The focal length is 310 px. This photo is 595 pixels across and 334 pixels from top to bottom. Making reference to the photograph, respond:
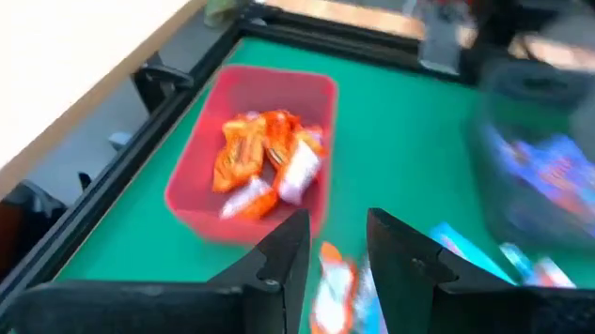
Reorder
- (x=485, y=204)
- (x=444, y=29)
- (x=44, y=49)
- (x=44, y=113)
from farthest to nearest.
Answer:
(x=444, y=29) → (x=44, y=49) → (x=44, y=113) → (x=485, y=204)

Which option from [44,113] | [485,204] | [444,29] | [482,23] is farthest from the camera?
[444,29]

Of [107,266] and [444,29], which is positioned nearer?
[107,266]

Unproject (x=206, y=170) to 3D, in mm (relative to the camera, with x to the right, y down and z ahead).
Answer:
(-90, 3, 301)

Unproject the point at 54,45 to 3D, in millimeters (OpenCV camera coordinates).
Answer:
(-328, -164, 409)

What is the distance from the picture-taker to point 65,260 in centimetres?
26.2

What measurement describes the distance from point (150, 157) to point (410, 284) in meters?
0.33

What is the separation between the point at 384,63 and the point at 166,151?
32.3cm

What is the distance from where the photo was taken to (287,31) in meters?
0.47

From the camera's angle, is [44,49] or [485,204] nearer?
[485,204]

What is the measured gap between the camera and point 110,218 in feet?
0.95

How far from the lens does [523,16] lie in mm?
343

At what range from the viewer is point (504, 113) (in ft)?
1.29

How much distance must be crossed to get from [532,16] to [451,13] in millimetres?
179

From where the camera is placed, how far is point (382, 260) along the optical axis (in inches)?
3.36

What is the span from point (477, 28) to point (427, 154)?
184mm

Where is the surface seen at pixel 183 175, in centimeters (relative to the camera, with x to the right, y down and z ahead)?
(-9.5, 0.8, 25.4)

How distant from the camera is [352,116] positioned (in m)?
0.38

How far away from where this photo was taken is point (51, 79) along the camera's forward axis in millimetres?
369

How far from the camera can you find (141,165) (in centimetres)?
32.5

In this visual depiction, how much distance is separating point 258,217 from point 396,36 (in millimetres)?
372

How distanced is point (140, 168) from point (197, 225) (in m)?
0.13

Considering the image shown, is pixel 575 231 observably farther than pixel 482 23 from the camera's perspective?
No
